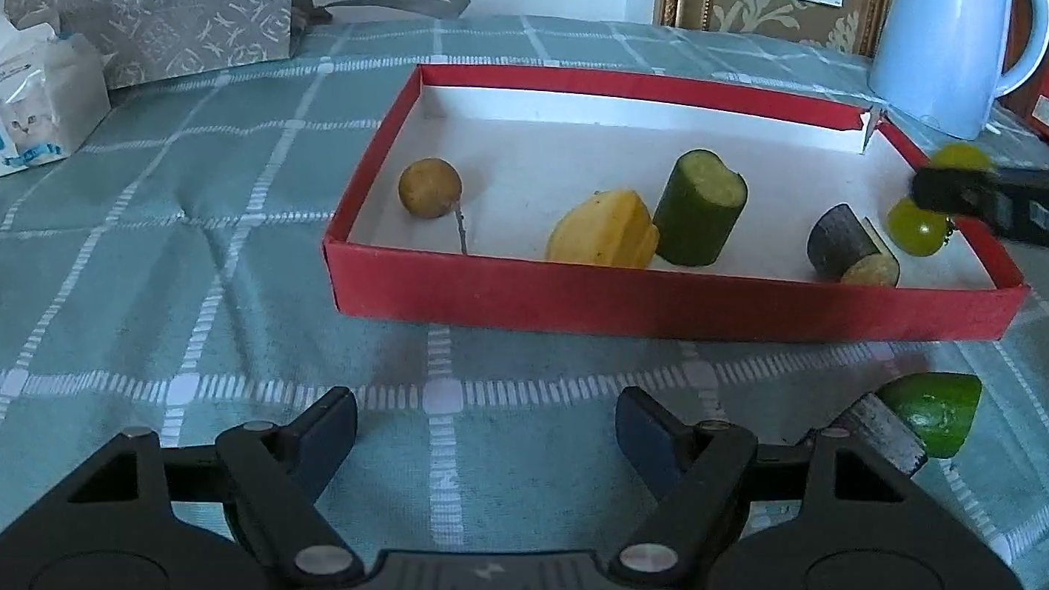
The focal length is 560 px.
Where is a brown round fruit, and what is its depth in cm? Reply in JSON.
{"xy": [429, 188], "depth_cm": 23.5}
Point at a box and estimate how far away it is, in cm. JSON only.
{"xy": [642, 303], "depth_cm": 18.1}
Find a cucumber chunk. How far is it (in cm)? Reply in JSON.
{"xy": [701, 206], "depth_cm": 20.7}
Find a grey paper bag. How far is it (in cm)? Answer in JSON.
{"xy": [161, 1], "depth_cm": 36.6}
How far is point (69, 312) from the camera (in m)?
0.190
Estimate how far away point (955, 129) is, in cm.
41.1
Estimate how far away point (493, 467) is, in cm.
15.4
